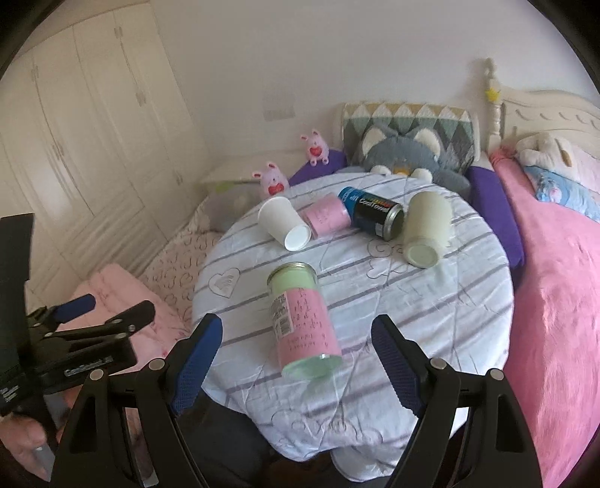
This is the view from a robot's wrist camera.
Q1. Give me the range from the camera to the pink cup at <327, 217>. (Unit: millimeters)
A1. 381 mm.

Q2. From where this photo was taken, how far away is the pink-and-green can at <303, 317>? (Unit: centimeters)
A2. 23.3 cm.

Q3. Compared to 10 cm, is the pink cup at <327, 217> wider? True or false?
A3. False.

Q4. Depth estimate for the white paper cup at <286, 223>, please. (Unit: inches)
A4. 15.0 in.

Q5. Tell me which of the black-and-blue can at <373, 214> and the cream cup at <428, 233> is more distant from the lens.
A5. The black-and-blue can.

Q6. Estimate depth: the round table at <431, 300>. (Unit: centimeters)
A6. 26.4 cm.

